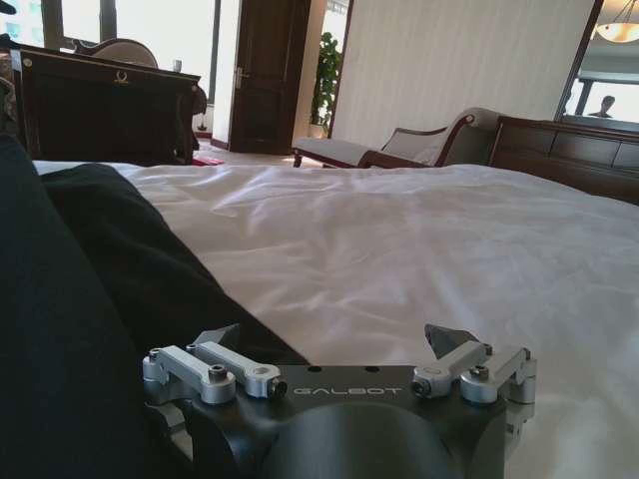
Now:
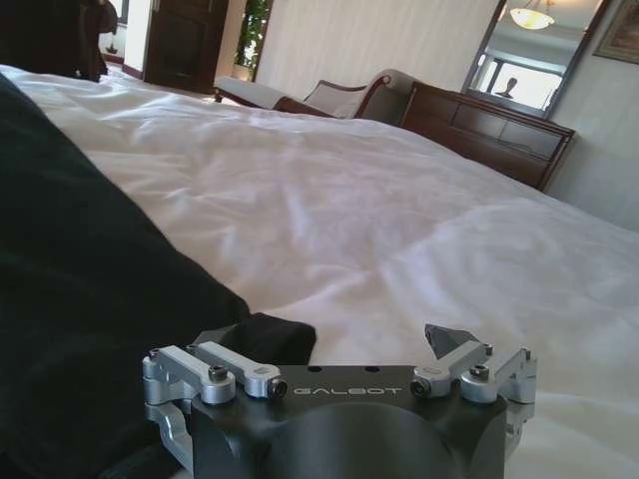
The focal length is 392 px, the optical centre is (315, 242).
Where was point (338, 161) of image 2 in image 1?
[468, 222]
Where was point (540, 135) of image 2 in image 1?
out of view
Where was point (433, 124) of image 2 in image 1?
[528, 157]
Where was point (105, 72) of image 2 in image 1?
[197, 148]
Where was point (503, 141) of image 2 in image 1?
[618, 166]
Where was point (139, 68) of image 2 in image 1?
[225, 140]
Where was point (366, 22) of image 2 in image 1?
[439, 66]
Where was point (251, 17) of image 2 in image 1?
[322, 80]
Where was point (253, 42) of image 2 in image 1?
[325, 102]
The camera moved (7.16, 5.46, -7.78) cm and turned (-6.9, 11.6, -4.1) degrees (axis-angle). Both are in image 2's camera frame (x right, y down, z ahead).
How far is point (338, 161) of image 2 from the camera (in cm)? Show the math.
Match in image 1: (468, 222)
Lens distortion: small
With the camera's turn undone = (468, 222) rotated by (6.9, -11.6, 4.1) degrees = (386, 184)
Shift in x = 386 - 338 = 48 px
Pixels from centre = 386 - 315 = 71 px
Depth = (focal length * move right - pixels from centre * move ahead) / shift = (392 * 7.16 - 71 * (-7.78)) / 48 = (2806.72 - (-552.38)) / 48 = 3359.1 / 48 = 70.0 cm
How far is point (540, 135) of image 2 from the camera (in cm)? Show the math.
Match in image 1: out of view, so can't triangulate
Depth by eye ~ 250.0 cm
